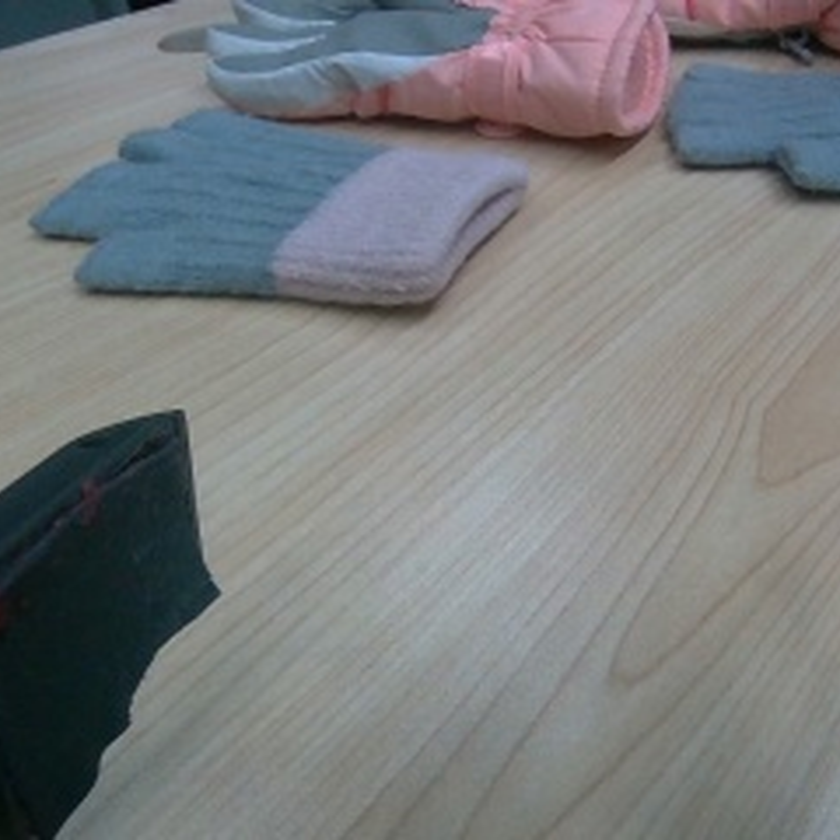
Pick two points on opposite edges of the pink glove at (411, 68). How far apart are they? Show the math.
Real size ≈ 18.7 cm
Edge pixels: (211, 68), (666, 68)
Size in pixels = 666 - 211 = 455 px
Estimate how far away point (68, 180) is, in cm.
29.5
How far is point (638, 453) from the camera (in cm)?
17.4
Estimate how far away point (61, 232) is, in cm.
25.6
